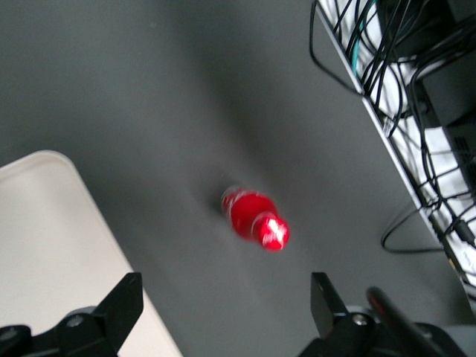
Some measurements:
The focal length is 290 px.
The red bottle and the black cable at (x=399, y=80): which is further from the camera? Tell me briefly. The black cable is farther.
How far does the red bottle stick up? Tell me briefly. I'd say 17.6 cm.
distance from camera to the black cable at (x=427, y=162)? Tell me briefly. I'd say 43.9 cm.
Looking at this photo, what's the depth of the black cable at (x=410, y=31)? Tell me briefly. About 42.6 cm from the camera.
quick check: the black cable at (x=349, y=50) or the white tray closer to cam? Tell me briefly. The white tray is closer.
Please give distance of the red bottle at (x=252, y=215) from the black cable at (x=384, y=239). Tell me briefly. approx 28.8 cm
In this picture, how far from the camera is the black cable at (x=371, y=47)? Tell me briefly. The depth is 41.7 cm.
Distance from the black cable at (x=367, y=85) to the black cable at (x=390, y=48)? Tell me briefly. 5.7 cm
